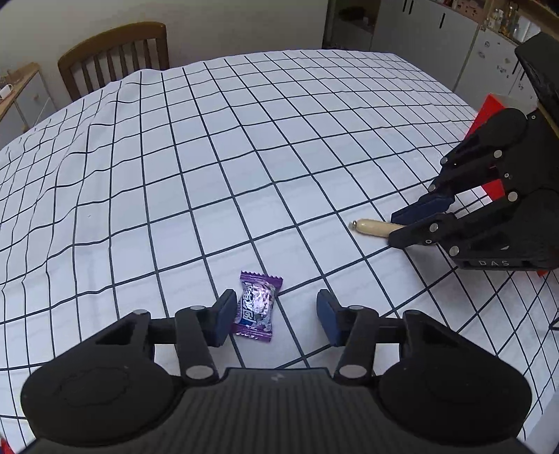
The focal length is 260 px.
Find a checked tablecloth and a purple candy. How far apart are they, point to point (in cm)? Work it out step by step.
Checked tablecloth: at (245, 157), depth ≈ 24.0 cm
Purple candy: at (255, 306), depth ≈ 15.8 cm
Difference across the image ≈ 11.8 cm
Depth difference = 24.0 - 15.8 = 8.2 cm
Distance = sqrt(difference across the image^2 + depth difference^2) = sqrt(11.8^2 + 8.2^2) = 14.4 cm
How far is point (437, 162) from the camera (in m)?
0.262
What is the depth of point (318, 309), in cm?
14.3
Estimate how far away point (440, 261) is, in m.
0.192
